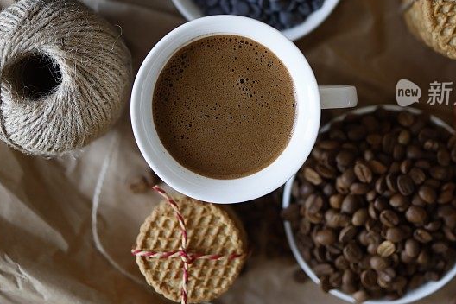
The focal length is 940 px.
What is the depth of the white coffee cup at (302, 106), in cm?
43.8
